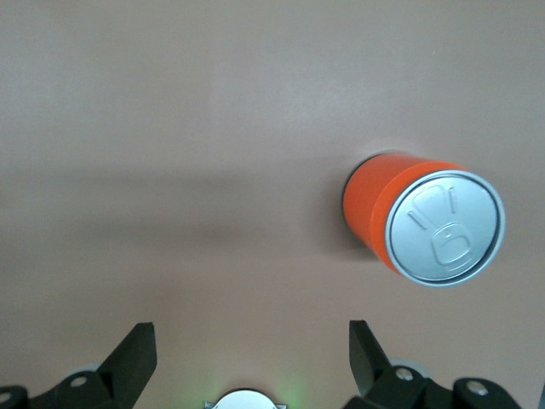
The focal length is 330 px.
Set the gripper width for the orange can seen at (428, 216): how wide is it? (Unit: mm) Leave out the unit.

162

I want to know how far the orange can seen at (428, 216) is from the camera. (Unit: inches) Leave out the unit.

17.0

